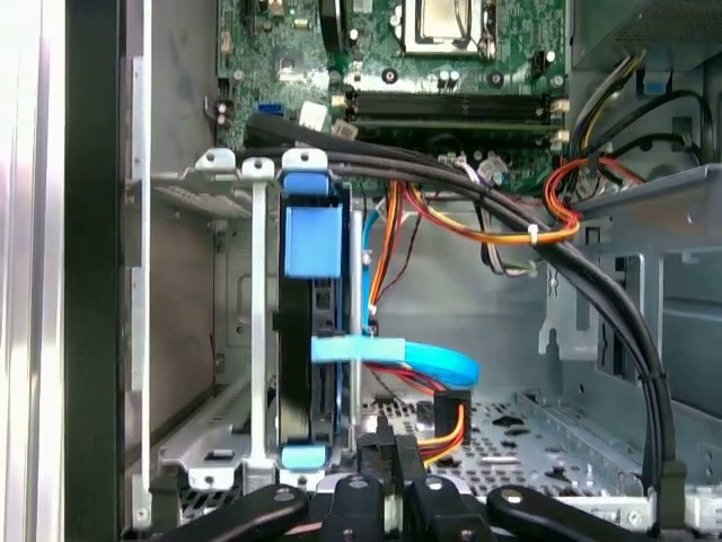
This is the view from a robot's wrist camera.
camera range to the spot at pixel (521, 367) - 33.5 centimetres
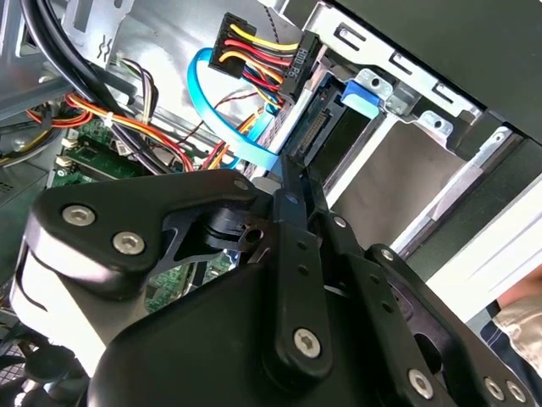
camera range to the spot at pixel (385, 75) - 14.3 centimetres
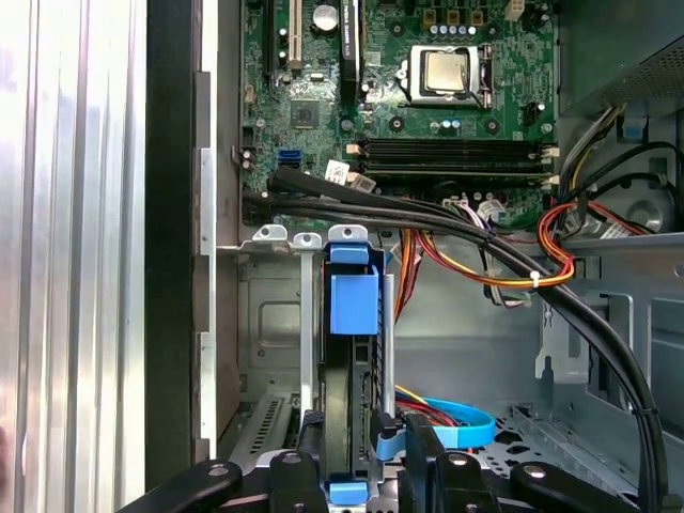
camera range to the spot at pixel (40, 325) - 34.1 centimetres
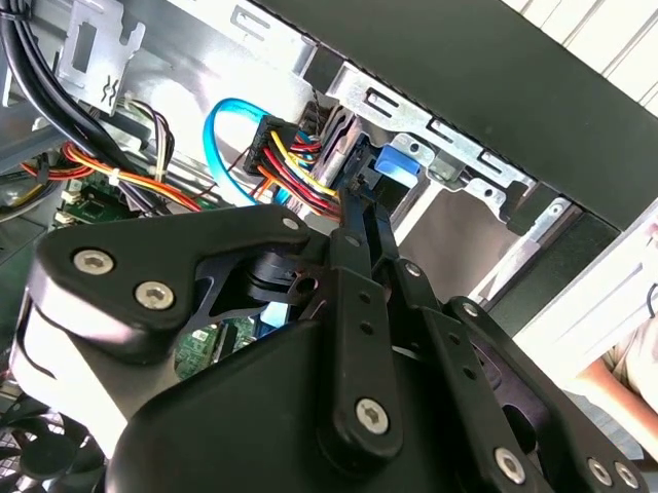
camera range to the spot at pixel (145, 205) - 25.2 centimetres
